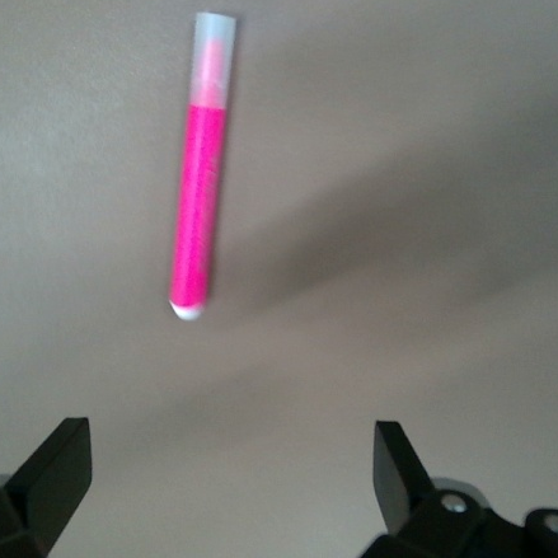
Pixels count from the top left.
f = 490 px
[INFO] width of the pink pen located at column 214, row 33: 1.5 centimetres
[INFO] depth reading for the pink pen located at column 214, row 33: 19.3 centimetres
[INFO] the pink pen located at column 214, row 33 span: 13.2 centimetres
